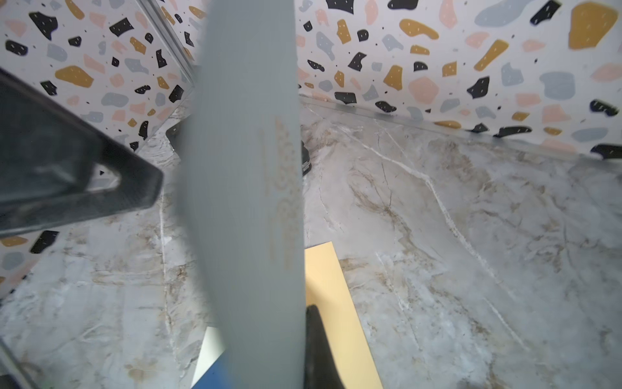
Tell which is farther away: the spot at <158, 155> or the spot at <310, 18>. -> The spot at <158, 155> is more distant.
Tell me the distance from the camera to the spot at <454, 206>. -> 15.2 inches from the camera.
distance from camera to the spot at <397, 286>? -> That's 13.6 inches.
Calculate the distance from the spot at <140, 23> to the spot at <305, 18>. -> Estimated: 18.6 inches.
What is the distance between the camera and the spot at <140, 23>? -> Depth: 22.8 inches.
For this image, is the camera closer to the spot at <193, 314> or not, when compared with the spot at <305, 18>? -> yes
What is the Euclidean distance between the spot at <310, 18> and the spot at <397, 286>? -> Best guess: 19.0 inches.
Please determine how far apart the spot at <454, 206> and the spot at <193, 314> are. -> roughly 19.2 inches
